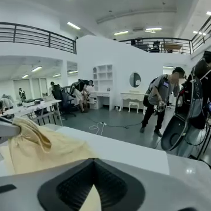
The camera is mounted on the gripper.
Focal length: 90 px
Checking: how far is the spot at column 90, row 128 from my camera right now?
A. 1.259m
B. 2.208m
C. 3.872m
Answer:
B.
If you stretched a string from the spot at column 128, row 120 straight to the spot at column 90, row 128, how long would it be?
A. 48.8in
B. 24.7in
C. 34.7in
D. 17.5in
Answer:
A.
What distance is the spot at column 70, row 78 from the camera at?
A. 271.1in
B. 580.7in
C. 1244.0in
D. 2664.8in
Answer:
A.
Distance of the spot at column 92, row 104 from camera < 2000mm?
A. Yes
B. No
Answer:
B.
